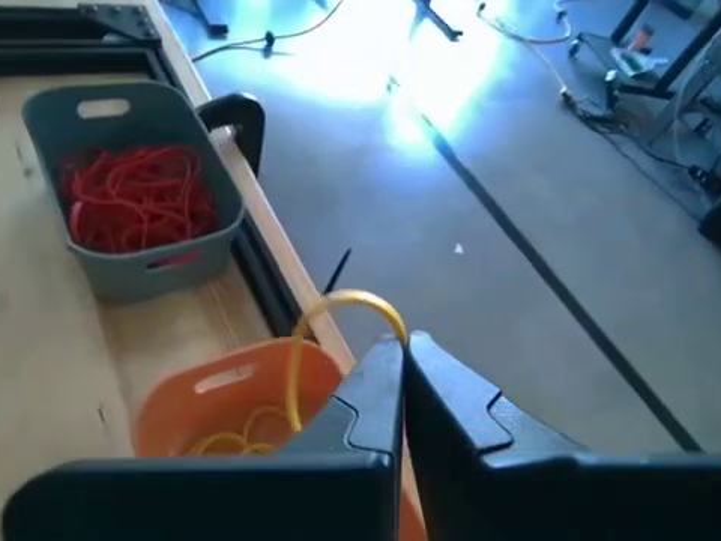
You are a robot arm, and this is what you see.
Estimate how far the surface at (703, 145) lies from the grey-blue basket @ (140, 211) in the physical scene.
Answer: 320cm
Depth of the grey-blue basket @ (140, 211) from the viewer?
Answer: 31cm
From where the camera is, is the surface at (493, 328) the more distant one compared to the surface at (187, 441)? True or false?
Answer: true
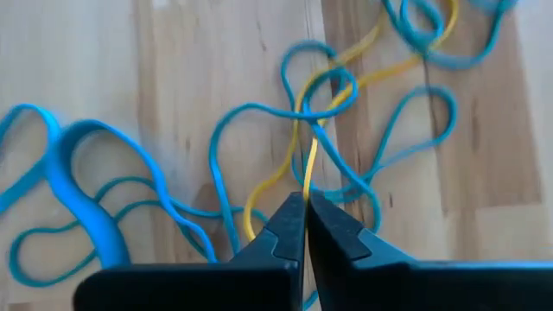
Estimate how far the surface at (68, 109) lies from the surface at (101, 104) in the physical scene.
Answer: 2cm
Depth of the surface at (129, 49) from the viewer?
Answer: 15cm
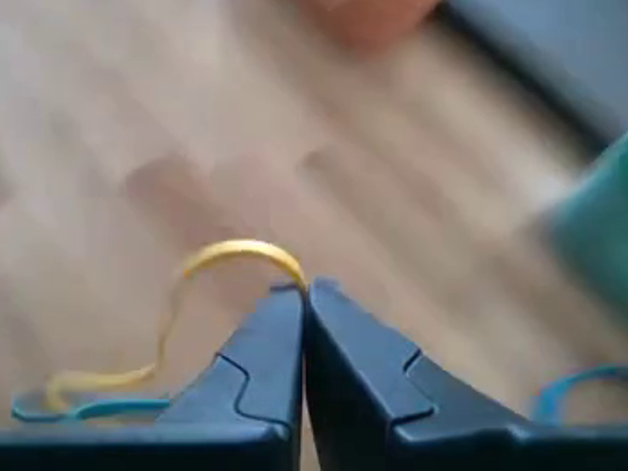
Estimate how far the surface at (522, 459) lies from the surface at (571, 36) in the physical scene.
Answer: 233cm
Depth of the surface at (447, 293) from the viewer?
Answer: 32cm
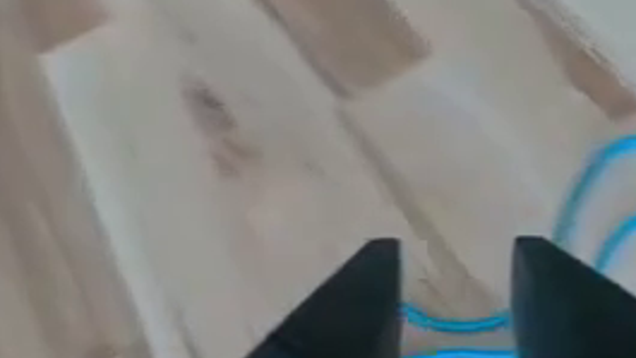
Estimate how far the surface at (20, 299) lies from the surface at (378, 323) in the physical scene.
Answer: 22cm
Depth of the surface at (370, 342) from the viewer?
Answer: 7cm
